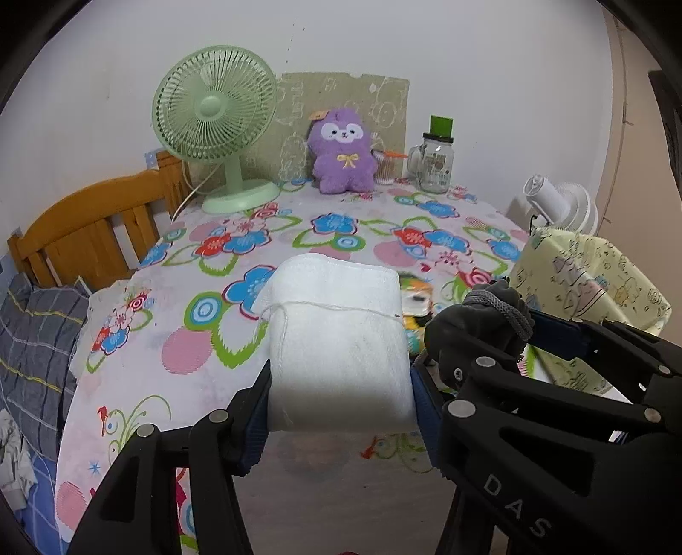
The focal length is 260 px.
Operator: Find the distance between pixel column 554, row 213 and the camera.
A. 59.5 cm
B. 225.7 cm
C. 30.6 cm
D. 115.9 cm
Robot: A
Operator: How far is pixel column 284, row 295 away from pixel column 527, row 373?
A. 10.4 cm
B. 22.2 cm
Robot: B
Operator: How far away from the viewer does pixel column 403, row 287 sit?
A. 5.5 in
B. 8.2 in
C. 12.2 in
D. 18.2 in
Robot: B
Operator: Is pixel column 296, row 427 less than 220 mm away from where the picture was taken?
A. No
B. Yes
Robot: B
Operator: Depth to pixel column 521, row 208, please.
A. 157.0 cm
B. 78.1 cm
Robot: B
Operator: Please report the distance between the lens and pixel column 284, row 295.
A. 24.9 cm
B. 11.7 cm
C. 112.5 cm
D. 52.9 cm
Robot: B
